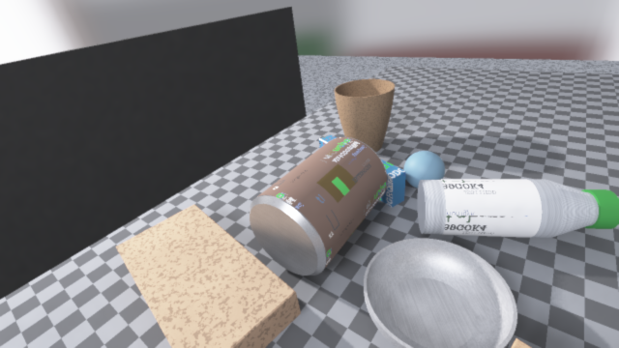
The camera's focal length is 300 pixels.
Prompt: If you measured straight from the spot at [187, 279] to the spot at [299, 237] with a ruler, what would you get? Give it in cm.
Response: 9

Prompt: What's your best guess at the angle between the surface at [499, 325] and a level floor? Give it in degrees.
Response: 52

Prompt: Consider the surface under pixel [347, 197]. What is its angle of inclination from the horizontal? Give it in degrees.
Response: 58

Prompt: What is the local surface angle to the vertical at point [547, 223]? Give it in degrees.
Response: 9

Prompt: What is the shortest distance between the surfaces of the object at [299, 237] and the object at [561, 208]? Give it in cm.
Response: 3

